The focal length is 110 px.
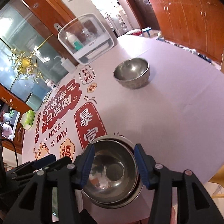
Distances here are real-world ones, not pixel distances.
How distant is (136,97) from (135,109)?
3.8 cm

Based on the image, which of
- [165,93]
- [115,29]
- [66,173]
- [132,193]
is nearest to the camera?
[66,173]

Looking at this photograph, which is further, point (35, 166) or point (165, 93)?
point (165, 93)

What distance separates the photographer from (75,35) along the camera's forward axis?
471mm

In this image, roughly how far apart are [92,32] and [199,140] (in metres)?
0.690

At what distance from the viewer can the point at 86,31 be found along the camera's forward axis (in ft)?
1.554

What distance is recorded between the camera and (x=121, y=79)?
0.307m

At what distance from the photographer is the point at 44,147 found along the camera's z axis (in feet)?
1.330

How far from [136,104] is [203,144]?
0.646 feet

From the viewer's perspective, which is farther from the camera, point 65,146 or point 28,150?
point 28,150

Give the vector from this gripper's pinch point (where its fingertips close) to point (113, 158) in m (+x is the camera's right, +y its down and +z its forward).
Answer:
(-0.002, 0.038, 0.049)

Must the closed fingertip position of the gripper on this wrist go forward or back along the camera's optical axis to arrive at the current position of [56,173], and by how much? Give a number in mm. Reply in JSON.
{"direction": "back", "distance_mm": 59}

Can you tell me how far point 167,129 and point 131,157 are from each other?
0.111 m

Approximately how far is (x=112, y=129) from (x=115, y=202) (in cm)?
18.5

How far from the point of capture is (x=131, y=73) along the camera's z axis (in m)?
0.311

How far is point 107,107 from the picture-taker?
1.075 feet

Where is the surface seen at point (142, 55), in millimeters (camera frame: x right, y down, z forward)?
(129, -246, 392)

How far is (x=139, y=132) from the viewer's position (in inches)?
9.39

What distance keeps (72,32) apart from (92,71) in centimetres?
29.5

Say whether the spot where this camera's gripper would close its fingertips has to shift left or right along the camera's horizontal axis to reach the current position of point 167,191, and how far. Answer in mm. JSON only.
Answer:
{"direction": "right", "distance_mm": 31}

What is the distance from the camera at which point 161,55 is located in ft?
1.112

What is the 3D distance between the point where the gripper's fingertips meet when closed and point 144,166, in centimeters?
5.4

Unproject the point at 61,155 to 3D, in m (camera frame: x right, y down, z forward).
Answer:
(-0.186, 0.155, 0.325)

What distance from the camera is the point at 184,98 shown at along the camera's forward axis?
0.718 ft

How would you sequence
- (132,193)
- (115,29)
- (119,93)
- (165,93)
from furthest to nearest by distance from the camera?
(115,29), (119,93), (165,93), (132,193)

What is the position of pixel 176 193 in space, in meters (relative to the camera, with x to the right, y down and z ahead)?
(0.125, 0.156, 0.128)

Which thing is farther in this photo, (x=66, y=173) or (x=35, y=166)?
(x=35, y=166)
